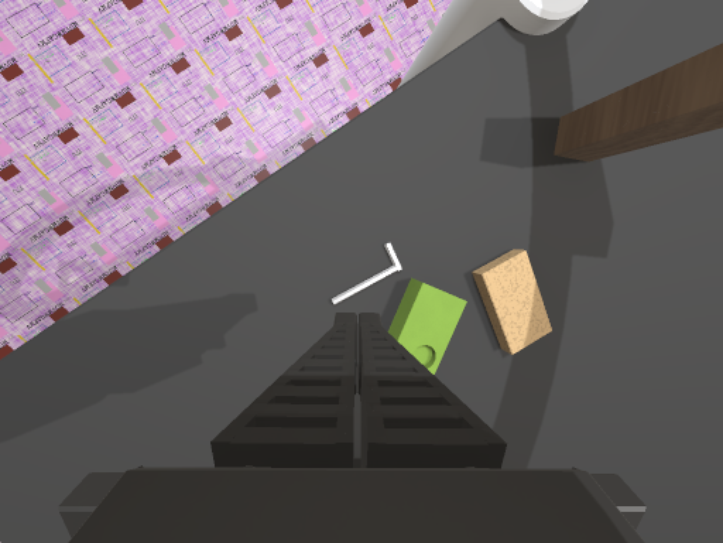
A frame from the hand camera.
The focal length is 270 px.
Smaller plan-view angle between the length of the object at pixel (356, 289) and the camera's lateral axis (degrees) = 27
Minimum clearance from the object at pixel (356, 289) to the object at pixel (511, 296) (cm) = 6.9
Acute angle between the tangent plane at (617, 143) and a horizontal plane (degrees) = 89
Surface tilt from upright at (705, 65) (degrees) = 0
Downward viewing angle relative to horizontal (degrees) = 76
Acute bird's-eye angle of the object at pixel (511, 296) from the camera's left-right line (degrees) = 64
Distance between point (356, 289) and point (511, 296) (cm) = 14.1
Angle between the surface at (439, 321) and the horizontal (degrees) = 0
